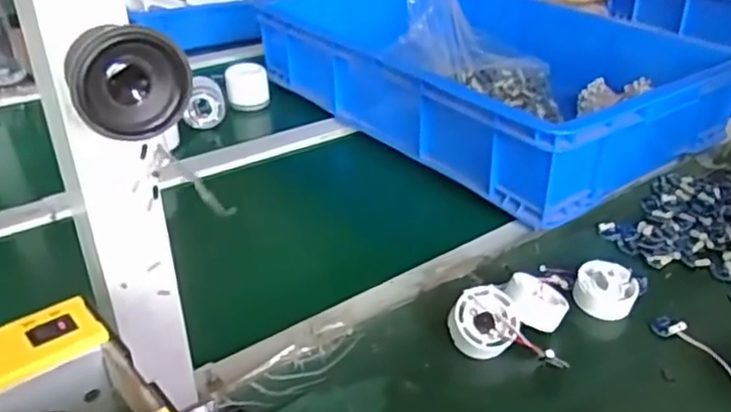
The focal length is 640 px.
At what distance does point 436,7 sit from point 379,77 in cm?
26.0

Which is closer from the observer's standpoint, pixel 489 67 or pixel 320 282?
pixel 320 282

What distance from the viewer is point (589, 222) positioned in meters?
0.681

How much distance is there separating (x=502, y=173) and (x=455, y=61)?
10.92 inches

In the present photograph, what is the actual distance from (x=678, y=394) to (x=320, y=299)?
43.0 cm

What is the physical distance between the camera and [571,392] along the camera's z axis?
0.494m

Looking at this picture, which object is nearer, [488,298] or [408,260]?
[488,298]

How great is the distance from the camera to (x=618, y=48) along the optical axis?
0.943 metres

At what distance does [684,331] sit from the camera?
535 millimetres

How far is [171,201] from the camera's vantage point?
0.834 meters

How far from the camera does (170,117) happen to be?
33.6 centimetres

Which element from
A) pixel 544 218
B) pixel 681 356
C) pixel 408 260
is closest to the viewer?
pixel 681 356

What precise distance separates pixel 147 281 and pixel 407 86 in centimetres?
45.3

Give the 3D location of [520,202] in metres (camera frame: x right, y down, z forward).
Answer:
(0.165, -0.003, 0.675)

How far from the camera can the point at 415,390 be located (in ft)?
1.602

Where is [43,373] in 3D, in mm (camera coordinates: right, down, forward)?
(-155, 81, 326)

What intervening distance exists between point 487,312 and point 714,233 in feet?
1.015

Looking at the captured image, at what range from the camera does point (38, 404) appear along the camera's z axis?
0.327m

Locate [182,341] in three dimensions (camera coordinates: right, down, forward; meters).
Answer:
(-0.121, 0.091, 0.443)

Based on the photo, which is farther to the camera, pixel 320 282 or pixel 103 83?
pixel 320 282

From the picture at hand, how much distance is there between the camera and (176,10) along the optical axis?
3.680 ft

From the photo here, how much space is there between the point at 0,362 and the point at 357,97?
612 mm

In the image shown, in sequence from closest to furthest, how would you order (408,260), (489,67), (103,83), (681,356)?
(103,83), (681,356), (408,260), (489,67)
